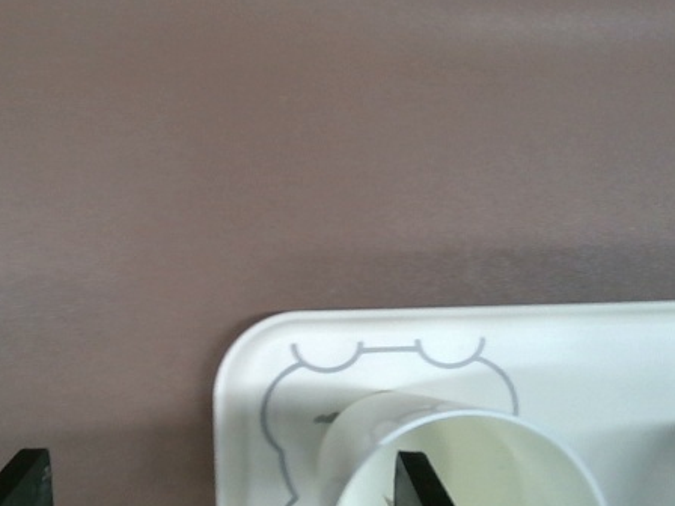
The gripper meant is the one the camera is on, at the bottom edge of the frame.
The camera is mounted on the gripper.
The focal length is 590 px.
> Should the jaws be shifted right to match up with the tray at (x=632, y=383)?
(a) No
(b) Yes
b
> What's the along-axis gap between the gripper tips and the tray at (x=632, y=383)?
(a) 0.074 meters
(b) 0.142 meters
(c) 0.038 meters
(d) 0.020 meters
a
